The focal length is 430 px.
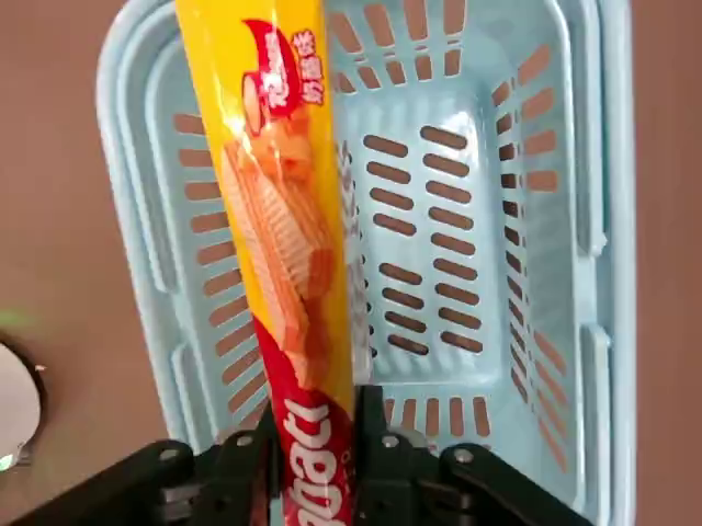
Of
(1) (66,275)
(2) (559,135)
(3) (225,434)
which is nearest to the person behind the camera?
(2) (559,135)

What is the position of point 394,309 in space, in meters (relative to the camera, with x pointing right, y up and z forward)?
(0.037, -0.036, 0.381)

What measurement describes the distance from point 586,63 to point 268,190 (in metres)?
0.15

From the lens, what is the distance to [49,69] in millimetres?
403

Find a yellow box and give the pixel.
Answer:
[291, 219]

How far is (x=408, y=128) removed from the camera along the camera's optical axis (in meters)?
0.35

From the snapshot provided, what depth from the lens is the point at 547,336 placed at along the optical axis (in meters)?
0.24

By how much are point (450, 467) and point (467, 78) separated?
29.2 centimetres

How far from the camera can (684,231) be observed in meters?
0.33

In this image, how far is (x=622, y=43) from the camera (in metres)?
0.16

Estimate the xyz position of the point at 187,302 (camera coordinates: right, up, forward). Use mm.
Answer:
(-93, -19, 237)

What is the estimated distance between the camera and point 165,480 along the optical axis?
0.10 meters

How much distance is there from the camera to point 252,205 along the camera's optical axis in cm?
8.4

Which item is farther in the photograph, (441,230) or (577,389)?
(441,230)

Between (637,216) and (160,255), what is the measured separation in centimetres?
34.3

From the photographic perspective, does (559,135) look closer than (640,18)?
Yes

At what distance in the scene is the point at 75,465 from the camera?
1.656 feet

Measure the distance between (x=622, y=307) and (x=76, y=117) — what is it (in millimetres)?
474
